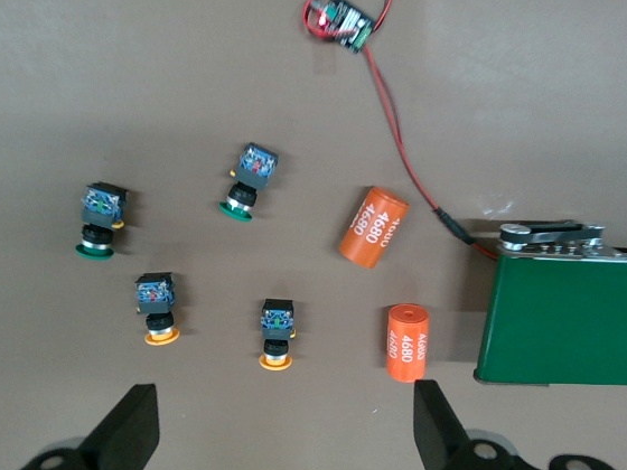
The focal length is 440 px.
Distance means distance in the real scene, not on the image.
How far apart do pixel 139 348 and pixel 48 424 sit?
0.567 feet

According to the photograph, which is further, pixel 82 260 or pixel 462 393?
pixel 462 393

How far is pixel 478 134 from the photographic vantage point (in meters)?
0.462

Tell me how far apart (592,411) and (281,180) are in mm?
522

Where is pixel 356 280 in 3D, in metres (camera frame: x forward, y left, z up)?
(0.515, -0.051, -0.053)

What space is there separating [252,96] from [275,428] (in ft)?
1.386

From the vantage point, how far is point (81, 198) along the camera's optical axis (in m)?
0.475

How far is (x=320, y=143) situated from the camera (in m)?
0.462

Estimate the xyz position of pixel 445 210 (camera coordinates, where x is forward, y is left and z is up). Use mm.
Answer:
(489, -149, 27)

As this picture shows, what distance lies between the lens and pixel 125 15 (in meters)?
0.416

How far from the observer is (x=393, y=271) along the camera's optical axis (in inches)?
20.17

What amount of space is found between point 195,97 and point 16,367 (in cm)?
40.6

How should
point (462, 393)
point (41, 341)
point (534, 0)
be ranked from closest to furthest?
point (534, 0), point (41, 341), point (462, 393)

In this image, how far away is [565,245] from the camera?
17.68 inches

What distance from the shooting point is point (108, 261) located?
50.0 centimetres

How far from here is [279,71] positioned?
43.6 cm

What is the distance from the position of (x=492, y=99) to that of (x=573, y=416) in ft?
1.464

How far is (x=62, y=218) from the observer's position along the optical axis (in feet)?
1.581

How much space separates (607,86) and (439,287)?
279 mm

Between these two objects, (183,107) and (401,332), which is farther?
(401,332)

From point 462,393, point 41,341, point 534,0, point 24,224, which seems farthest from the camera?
point 462,393

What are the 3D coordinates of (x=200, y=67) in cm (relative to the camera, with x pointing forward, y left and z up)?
(43.3, 11.3, 16.9)

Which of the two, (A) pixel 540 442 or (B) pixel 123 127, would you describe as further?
(A) pixel 540 442
